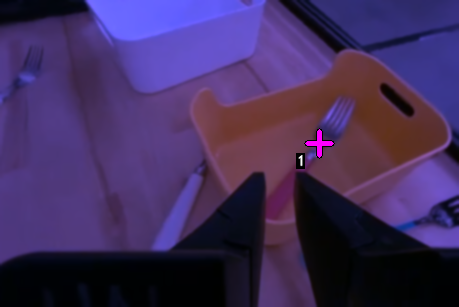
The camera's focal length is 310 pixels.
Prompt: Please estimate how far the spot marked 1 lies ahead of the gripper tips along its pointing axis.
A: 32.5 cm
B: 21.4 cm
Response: B

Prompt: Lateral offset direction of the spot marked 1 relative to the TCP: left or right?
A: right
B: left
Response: A

